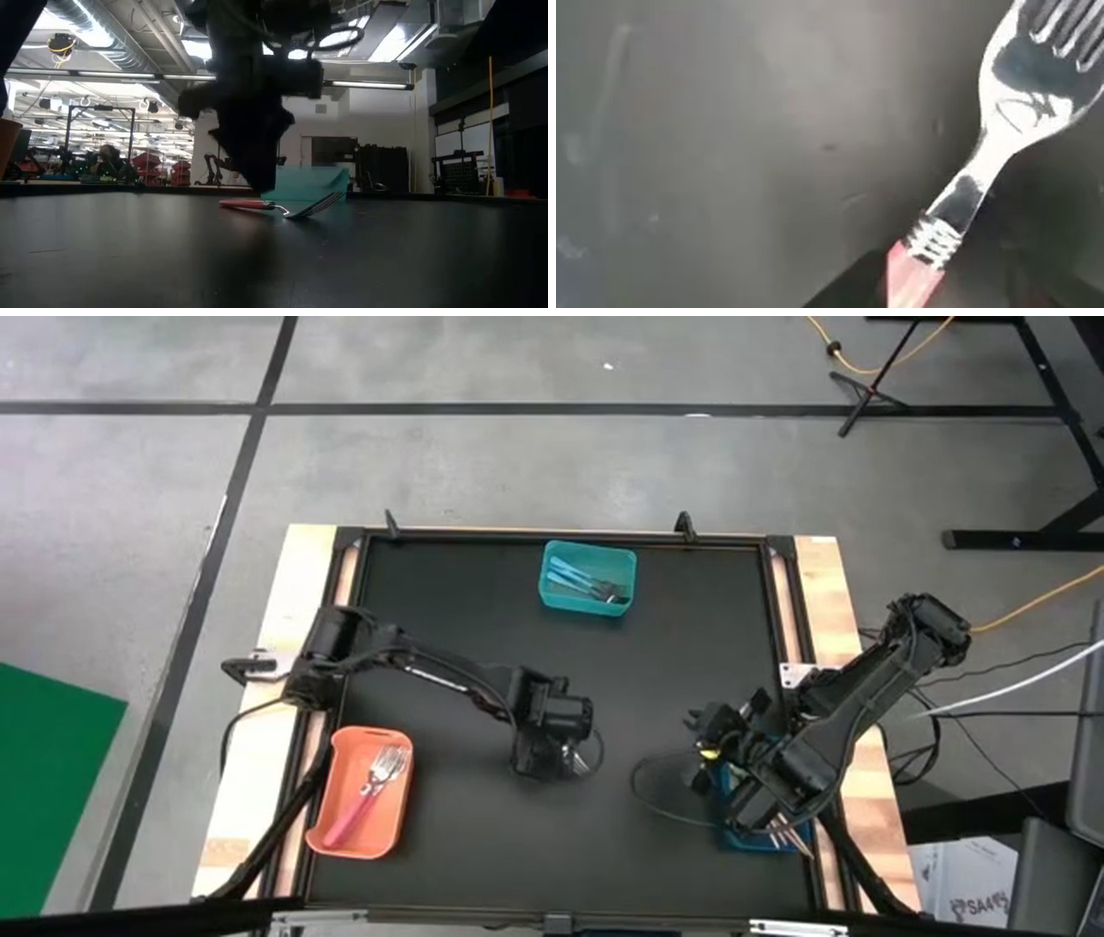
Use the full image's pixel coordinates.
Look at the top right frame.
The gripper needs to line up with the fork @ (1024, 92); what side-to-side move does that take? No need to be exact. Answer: 2 cm right.
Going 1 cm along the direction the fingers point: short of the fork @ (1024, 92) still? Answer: Yes.
